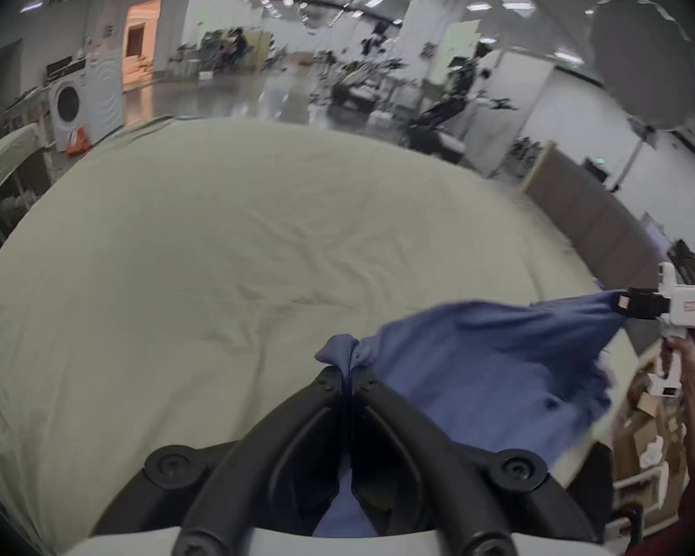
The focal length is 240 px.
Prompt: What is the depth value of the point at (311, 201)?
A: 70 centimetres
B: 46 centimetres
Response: B: 46 centimetres

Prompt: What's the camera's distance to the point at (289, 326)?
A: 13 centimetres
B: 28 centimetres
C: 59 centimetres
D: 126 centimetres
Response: B: 28 centimetres

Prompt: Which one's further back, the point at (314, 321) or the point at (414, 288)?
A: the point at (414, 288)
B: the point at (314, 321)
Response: A: the point at (414, 288)

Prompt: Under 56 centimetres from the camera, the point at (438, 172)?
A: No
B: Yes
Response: A: No

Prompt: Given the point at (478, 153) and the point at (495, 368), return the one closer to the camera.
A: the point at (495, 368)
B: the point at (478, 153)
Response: A: the point at (495, 368)

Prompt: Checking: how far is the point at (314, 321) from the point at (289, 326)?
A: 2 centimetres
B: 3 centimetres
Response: B: 3 centimetres

